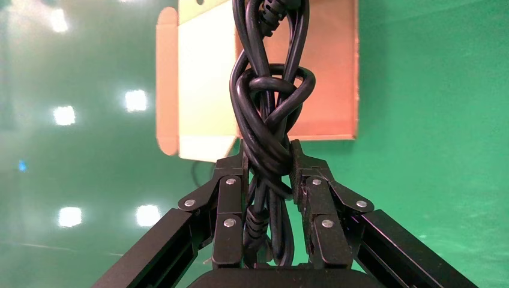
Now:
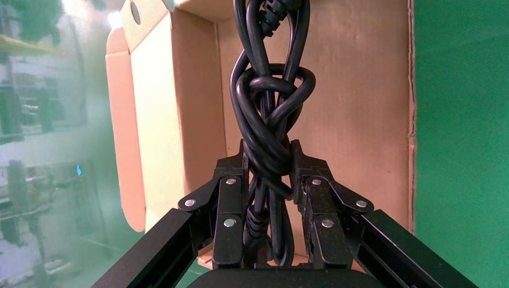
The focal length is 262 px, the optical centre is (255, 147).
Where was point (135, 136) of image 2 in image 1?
[177, 79]
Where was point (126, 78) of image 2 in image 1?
[174, 39]
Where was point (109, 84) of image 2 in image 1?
[157, 43]
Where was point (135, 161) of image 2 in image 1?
[174, 97]
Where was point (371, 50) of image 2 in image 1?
[335, 26]
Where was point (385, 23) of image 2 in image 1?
[341, 15]
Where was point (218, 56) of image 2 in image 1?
hidden
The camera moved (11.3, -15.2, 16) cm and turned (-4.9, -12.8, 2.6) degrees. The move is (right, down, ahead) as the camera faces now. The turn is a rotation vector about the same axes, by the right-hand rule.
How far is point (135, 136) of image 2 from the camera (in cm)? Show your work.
Same point in image 1: (177, 79)
Lens distortion: small
With the camera's turn undone = (177, 79) rotated by (4.9, 12.8, -2.6) degrees = (233, 60)
Disparity in x = 233 - 135 = 98 px
Pixels from centre = 233 - 255 = -22 px
Depth = (focal length · move right - pixels from centre · move ahead) / disparity = (262 · 11.3 - (-22) · 16) / 98 = (2960.6 - (-352)) / 98 = 3312.6 / 98 = 33.8 cm
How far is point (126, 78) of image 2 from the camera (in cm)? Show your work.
Same point in image 1: (174, 39)
Lens distortion: small
With the camera's turn undone = (174, 39) rotated by (4.9, 12.8, -2.6) degrees = (228, 20)
Disparity in x = 228 - 126 = 102 px
Pixels from centre = 228 - 255 = -27 px
Depth = (focal length · move right - pixels from centre · move ahead) / disparity = (262 · 11.3 - (-27) · 16) / 102 = (2960.6 - (-432)) / 102 = 3392.6 / 102 = 33.3 cm
